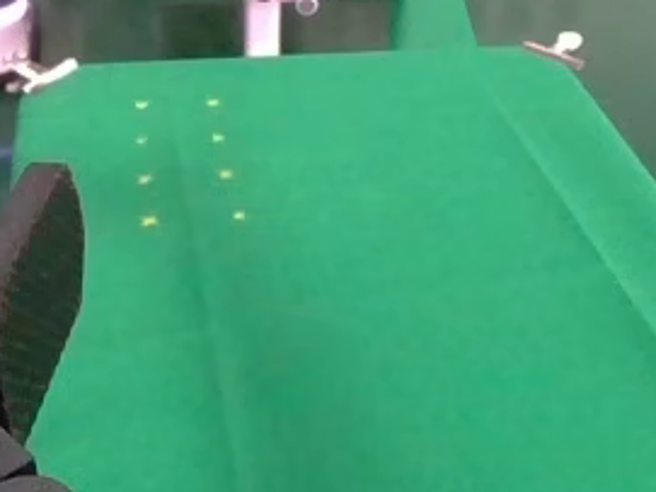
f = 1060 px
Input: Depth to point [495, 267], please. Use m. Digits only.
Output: 0.887
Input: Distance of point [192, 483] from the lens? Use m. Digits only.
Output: 0.705
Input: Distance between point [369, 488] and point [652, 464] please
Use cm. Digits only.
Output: 19.4
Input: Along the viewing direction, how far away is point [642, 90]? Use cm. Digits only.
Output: 231.4
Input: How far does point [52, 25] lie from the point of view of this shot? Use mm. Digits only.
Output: 2499
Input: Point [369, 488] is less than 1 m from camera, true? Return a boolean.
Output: true
